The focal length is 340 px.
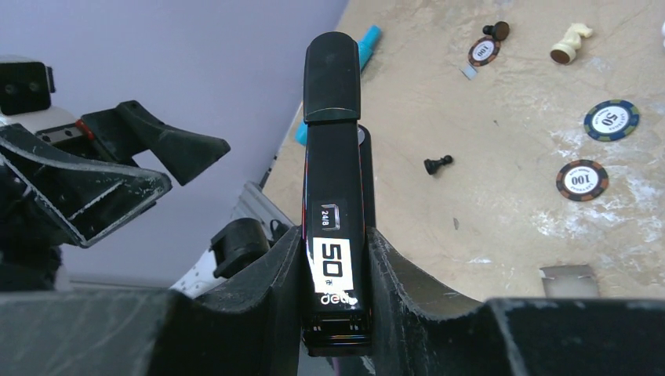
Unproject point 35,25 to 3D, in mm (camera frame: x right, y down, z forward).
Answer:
(-447, -247, 497)

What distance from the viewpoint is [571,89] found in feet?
1.112

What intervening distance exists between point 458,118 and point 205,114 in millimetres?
487

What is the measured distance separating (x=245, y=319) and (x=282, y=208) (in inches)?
24.07

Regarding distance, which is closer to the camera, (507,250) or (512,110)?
(507,250)

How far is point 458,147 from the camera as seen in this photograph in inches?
16.38

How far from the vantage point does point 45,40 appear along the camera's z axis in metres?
0.508

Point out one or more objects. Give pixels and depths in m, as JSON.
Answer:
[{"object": "stapler", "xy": [333, 172], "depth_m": 0.134}]

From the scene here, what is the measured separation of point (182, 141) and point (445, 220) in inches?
11.81

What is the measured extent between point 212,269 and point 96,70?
391mm

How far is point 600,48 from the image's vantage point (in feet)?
1.081

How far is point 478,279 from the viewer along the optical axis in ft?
1.174

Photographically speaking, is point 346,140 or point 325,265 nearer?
point 325,265

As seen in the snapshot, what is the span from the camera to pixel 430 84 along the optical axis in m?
0.472

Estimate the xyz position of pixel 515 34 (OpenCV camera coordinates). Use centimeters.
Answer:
(20.9, -18.8, 40.0)

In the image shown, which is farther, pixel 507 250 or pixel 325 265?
pixel 507 250

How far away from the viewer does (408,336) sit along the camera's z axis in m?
0.063

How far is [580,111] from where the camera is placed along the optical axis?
12.93 inches
